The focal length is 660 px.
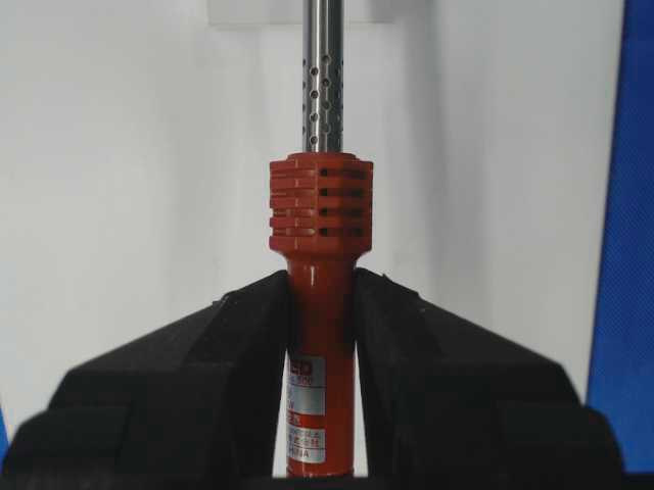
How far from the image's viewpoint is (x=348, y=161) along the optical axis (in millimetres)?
149

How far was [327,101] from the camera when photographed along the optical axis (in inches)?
6.03

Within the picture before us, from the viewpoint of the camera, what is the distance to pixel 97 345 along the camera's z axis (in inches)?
9.27

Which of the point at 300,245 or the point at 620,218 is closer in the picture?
the point at 300,245

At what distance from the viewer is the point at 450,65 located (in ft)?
0.736

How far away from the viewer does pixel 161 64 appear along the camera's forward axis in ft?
0.689

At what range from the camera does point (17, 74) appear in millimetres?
204

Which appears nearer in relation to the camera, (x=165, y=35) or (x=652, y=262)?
(x=165, y=35)

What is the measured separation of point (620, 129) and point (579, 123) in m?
0.016

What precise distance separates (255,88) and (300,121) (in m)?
0.018

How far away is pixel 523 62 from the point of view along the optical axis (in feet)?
0.747

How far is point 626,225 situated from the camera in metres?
0.253

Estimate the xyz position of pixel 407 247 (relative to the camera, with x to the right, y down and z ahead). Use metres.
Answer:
(0.031, -0.003, 0.242)

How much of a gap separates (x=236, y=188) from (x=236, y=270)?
0.029 meters

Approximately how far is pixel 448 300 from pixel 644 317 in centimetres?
8.4

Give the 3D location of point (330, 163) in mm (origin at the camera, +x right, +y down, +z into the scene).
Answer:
(2, -20, 147)

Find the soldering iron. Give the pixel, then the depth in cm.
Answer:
[322, 307], 15.2 cm

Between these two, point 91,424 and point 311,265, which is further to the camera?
point 311,265
